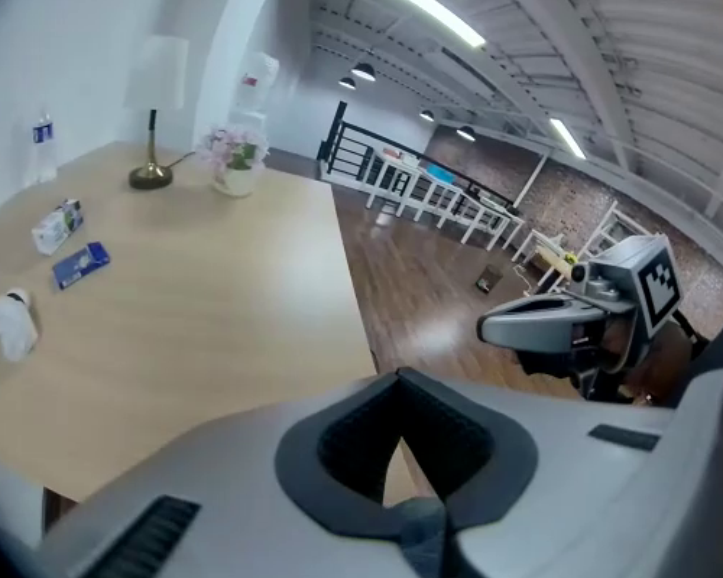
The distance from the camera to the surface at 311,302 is 39.6 centimetres.
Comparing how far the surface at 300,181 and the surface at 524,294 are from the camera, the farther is the surface at 524,294.
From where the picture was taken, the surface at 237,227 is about 47.2 centimetres away.
